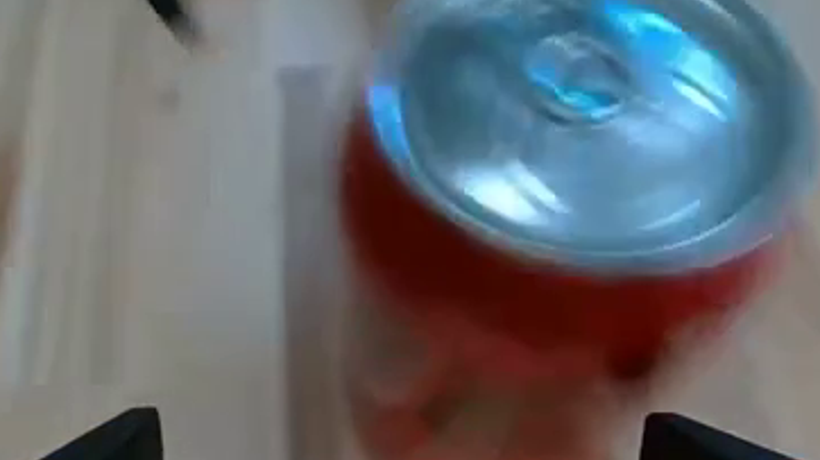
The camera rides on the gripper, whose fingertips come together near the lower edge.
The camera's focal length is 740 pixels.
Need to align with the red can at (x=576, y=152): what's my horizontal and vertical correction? right: 0.017 m, up: 0.042 m
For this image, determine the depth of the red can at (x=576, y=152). ~0.091 m
